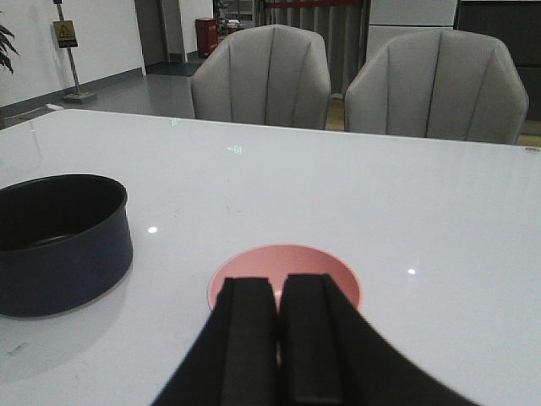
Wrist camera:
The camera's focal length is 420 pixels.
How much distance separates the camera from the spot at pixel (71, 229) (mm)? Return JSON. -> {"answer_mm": 551}
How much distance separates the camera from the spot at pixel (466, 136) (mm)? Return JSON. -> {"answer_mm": 1212}
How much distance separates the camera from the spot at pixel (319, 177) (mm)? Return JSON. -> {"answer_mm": 711}
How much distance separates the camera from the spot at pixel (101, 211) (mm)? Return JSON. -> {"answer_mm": 543}
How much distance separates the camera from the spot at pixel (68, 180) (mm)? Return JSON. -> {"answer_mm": 526}
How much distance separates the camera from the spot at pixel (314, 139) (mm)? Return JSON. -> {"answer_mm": 882}
